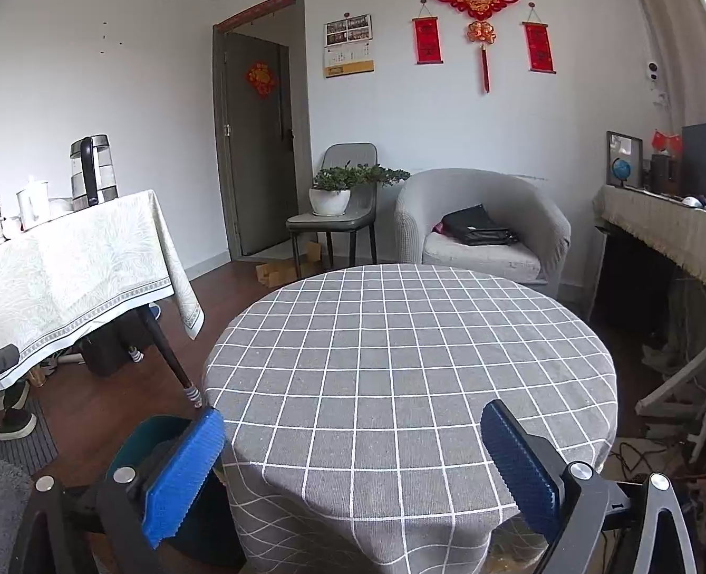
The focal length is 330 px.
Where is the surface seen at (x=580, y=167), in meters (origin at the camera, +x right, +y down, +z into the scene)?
(1.209, -0.665, 1.330)

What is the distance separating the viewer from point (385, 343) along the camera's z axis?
356 millimetres

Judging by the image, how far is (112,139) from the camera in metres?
1.450

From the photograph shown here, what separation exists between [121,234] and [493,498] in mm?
854

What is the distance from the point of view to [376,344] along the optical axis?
35.6 cm

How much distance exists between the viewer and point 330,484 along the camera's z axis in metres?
0.190

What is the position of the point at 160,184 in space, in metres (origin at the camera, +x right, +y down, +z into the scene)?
(-1.324, -0.734, 1.874)

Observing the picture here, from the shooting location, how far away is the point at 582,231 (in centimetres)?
144.0

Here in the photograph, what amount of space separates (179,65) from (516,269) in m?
2.538

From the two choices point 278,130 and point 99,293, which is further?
point 278,130

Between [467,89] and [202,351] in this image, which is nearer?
[202,351]

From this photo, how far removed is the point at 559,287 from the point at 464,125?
105.0cm

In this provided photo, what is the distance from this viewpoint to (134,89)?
4.827 ft

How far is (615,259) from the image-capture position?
3.863ft

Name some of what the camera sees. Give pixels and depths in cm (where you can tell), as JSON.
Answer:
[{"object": "bin", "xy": [152, 434], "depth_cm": 54.0}, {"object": "round checked table", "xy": [405, 352], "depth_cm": 33.6}, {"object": "sideboard", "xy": [695, 241]}]

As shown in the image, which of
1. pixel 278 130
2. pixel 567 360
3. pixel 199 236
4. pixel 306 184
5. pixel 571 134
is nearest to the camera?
pixel 567 360

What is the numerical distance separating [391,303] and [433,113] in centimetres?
154.6

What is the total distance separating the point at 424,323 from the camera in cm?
39.5
